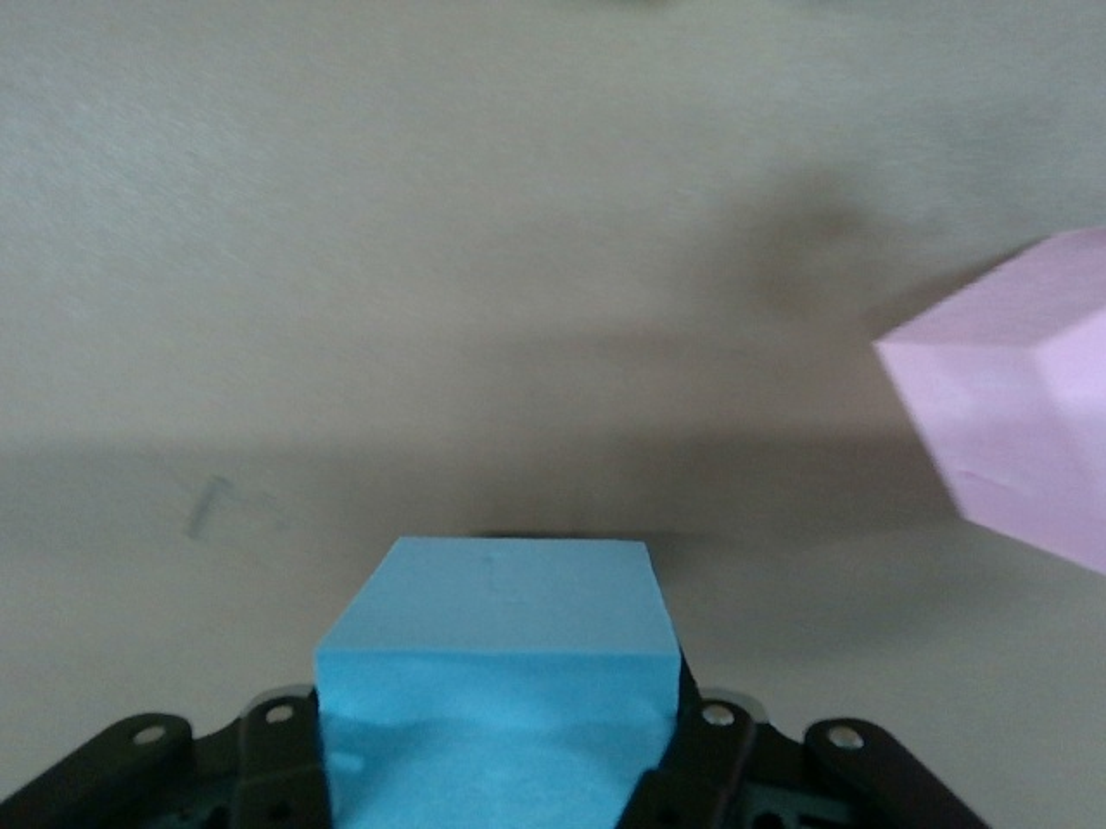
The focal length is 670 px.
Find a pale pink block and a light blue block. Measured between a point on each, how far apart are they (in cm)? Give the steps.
Pale pink block: at (996, 372), depth ≈ 15.0 cm
Light blue block: at (496, 677), depth ≈ 11.1 cm
Offset across the image ≈ 12.2 cm
Depth offset = 15.0 − 11.1 = 3.9 cm
Straight-line distance = √(offset across the image² + depth offset²) = √(12.2² + 3.9²) = 12.8 cm
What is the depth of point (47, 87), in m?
0.169
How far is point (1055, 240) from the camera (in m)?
0.185
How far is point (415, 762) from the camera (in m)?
0.111
